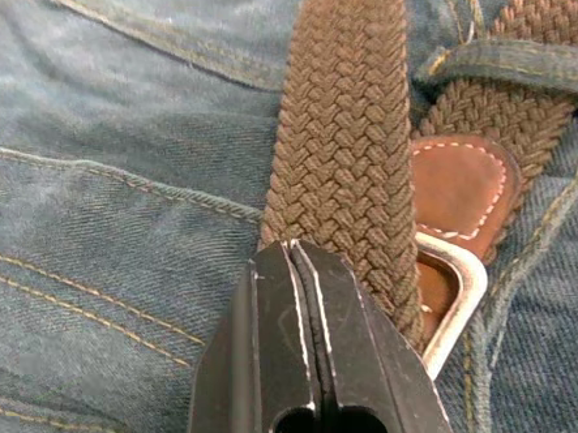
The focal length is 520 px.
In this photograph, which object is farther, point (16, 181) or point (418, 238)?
point (16, 181)

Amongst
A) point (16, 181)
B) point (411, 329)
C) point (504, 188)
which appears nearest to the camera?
point (411, 329)

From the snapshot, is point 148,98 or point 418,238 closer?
point 418,238

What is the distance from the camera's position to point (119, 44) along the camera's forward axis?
0.648 feet

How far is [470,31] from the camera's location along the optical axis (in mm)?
155

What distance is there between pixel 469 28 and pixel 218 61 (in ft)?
0.26

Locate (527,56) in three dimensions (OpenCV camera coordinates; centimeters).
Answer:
(6.0, -4.0, 13.4)

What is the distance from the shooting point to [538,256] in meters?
0.11

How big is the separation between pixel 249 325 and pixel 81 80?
15.0cm

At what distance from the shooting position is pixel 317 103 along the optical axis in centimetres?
11.9

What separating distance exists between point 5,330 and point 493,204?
118mm

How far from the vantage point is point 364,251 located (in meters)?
0.10

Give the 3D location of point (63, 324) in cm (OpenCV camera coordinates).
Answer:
(-5.3, 2.5, 11.7)

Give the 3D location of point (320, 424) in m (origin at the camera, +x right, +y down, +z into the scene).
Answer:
(0.004, 0.024, 0.060)

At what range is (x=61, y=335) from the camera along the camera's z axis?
115mm

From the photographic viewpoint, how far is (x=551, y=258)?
0.369ft

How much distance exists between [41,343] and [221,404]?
0.245 ft

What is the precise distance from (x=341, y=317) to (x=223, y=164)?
79 millimetres

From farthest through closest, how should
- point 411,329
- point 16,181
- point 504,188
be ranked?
point 16,181, point 504,188, point 411,329

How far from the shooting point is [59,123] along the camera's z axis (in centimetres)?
16.8

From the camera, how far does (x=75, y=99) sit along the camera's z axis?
0.18 meters

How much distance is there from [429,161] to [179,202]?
0.06m

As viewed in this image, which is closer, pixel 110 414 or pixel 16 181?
pixel 110 414
